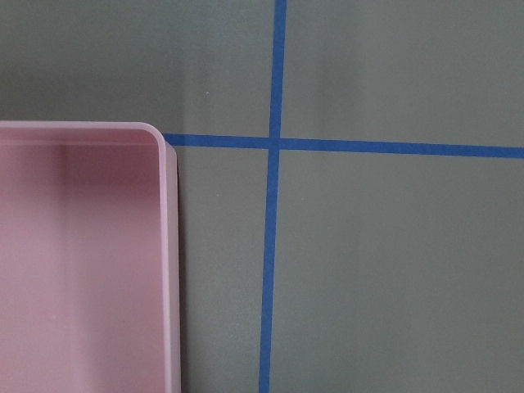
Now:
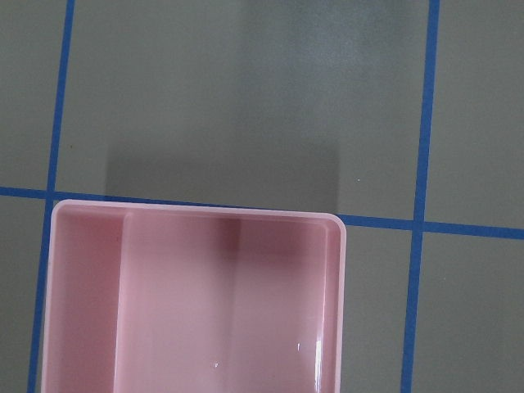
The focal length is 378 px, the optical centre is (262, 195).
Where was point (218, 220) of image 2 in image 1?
[37, 148]
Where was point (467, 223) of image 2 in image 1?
[325, 138]
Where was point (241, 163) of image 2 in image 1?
[61, 74]
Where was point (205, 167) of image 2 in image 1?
[12, 81]
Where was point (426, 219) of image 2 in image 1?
[282, 136]
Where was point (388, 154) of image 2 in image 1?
[239, 61]
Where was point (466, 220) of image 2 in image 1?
[323, 135]
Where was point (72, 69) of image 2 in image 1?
out of view
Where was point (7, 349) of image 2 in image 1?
out of view
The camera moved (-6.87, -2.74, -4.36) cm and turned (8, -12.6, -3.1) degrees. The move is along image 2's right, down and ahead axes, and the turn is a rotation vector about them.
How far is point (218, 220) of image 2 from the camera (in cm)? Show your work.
Match in image 1: (37, 148)
Lens distortion: small
Corrected for the turn = (37, 148) rotated by (-8, 12.6, 3.1) degrees = (141, 194)
Parallax in x = 141 - 218 = -77 px
Pixels from centre = 141 - 262 = -121 px
Depth = (focal length × move right - pixels from centre × move ahead) / parallax = (378 × (-6.87) - (-121) × (-4.36)) / (-77) = (-2596.86 - 527.56) / (-77) = -3124.42 / (-77) = 40.6 cm
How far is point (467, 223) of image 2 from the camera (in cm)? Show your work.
Match in image 1: (325, 138)
Lens distortion: small
Corrected for the turn = (325, 138) rotated by (-8, 12.6, 3.1) degrees = (416, 195)
Parallax in x = 416 - 467 = -51 px
Pixels from centre = 416 - 262 = 154 px
Depth = (focal length × move right - pixels from centre × move ahead) / parallax = (378 × (-6.87) - 154 × (-4.36)) / (-51) = (-2596.86 - (-671.44)) / (-51) = -1925.42 / (-51) = 37.8 cm
